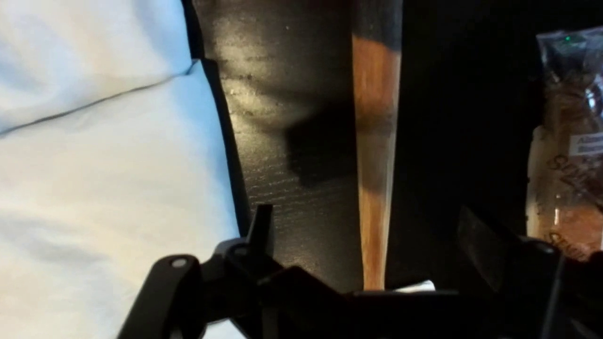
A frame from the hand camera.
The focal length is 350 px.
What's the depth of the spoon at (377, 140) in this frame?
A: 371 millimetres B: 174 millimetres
B
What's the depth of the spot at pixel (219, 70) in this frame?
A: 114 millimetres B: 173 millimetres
B
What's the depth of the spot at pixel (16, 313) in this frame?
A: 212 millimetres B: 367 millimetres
A
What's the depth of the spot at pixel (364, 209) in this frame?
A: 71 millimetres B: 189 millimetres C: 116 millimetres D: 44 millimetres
B
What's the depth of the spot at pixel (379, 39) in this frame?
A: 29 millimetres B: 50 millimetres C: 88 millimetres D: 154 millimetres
D
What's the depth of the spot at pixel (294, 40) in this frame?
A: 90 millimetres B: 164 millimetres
B
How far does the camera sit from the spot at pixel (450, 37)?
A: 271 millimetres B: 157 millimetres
B
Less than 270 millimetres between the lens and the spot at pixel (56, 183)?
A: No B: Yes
B
